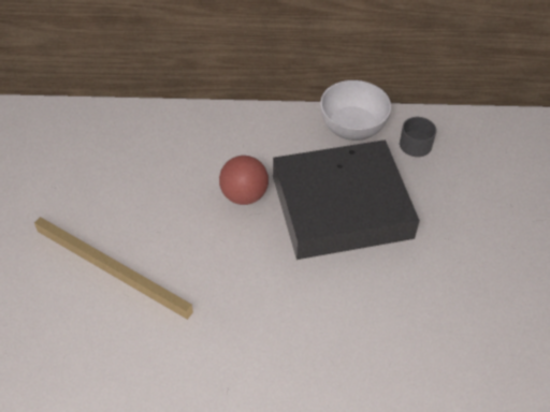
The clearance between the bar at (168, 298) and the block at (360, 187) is 127mm.
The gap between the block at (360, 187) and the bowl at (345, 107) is 17mm.
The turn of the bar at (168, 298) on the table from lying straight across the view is 32 degrees.
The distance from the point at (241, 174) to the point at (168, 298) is 159mm.
